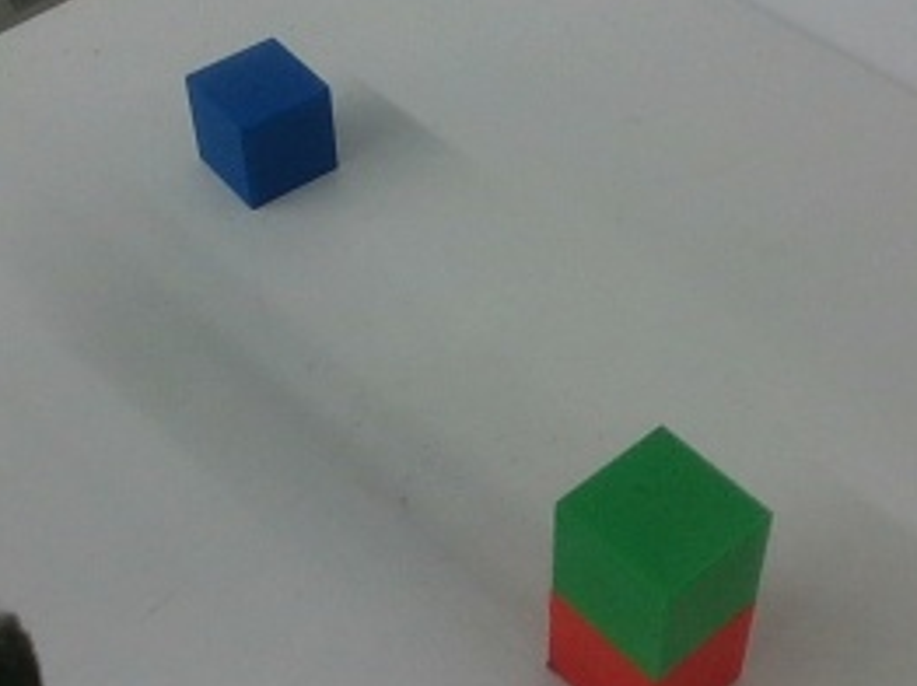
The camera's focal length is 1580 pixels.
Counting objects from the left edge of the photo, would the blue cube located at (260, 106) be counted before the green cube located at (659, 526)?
Yes
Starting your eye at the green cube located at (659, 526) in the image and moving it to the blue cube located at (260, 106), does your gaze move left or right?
Left
